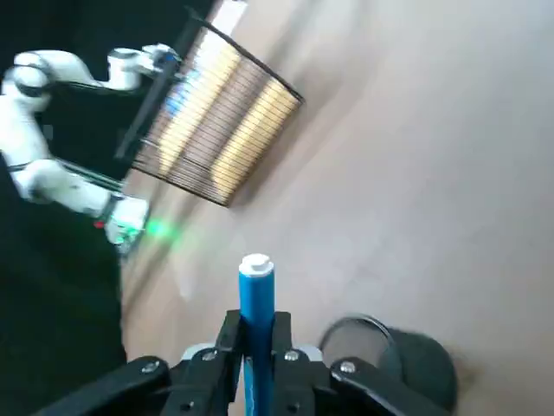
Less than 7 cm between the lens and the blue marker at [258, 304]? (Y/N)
N

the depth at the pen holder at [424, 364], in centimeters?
27.0 cm

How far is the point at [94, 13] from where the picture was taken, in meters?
1.445 m

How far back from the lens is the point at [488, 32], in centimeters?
39.8 cm

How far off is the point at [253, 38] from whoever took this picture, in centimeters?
104.1 cm

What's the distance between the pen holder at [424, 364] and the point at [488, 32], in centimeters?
38.4 cm

